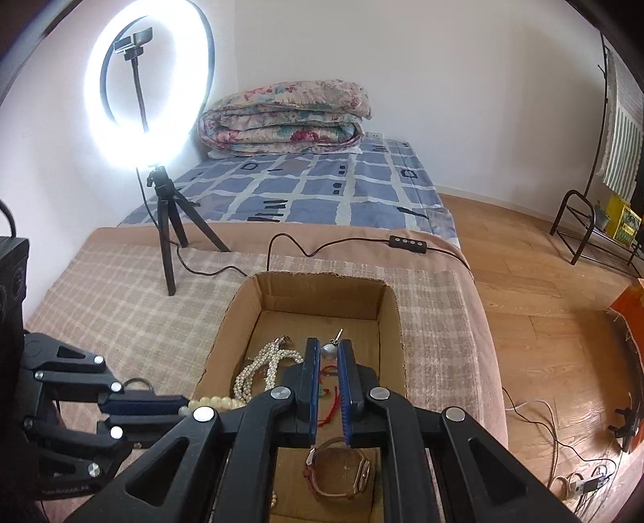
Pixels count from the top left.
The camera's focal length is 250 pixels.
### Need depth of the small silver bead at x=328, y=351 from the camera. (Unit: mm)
About 120 millimeters.

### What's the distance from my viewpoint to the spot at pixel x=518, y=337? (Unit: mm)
About 625 millimeters.

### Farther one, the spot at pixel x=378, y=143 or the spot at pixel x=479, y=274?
The spot at pixel x=378, y=143.

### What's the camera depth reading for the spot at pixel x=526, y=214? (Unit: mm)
About 1277 millimeters.

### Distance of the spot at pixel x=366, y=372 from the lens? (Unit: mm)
About 95 millimeters.

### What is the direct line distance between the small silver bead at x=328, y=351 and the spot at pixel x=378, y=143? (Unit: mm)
About 1265 millimeters.

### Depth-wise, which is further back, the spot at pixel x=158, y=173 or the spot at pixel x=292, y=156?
The spot at pixel x=292, y=156.

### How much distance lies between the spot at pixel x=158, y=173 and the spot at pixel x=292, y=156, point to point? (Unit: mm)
About 713 millimeters.

